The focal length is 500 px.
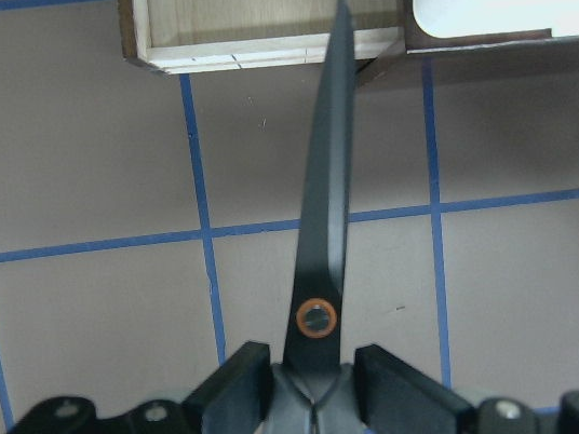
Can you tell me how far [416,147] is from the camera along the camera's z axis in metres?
0.514

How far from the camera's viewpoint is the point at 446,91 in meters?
0.510

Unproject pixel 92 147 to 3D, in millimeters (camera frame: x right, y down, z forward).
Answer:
(-197, -70, 492)

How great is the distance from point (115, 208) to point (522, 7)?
0.391 metres

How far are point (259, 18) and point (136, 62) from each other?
0.097 m

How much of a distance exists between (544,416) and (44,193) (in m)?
0.495

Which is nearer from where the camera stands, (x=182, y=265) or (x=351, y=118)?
(x=351, y=118)

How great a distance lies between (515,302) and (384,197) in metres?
0.182

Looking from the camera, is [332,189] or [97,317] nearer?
[332,189]

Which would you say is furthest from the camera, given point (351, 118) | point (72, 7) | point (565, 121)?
point (565, 121)

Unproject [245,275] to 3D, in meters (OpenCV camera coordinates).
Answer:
(-0.045, 0.061, 0.515)

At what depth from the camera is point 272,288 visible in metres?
0.519

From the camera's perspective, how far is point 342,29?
157 mm

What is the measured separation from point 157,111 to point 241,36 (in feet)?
0.503

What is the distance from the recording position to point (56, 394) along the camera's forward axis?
0.515m

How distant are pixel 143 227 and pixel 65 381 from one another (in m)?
0.183

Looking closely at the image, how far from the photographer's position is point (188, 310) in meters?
0.515

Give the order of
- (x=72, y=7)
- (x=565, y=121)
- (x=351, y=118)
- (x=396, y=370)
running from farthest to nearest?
(x=565, y=121)
(x=72, y=7)
(x=351, y=118)
(x=396, y=370)

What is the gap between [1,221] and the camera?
49.4cm

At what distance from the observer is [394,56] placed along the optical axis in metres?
0.321

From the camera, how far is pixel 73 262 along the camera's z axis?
1.649ft

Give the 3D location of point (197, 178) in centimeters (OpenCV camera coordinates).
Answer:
(-9.4, -3.9, 50.3)

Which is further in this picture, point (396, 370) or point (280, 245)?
point (280, 245)
